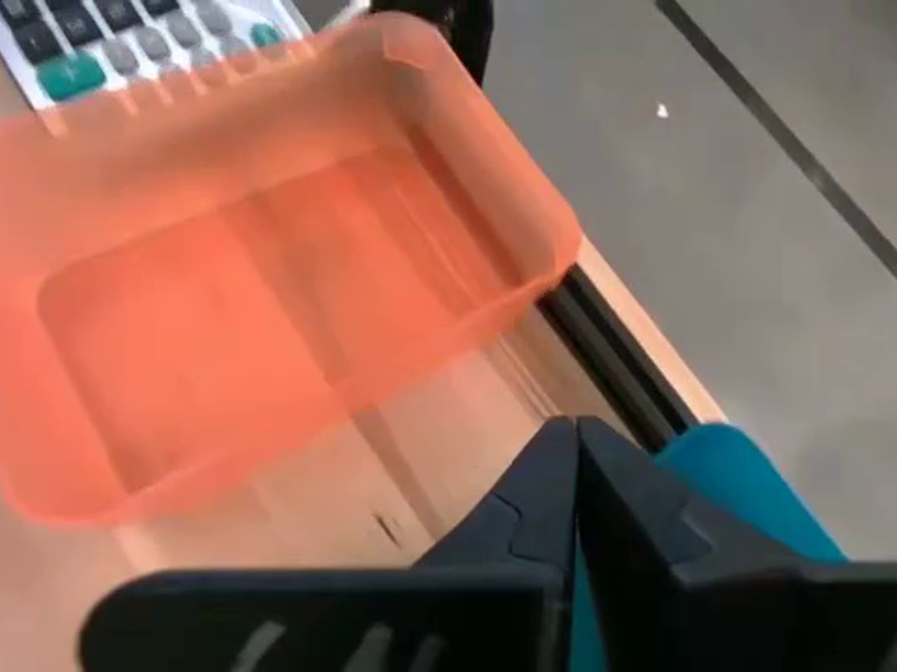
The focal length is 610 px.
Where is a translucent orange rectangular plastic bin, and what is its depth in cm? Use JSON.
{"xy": [210, 260], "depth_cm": 24.9}
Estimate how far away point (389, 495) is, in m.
0.234
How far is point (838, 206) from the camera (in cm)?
161.8
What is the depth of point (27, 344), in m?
0.210
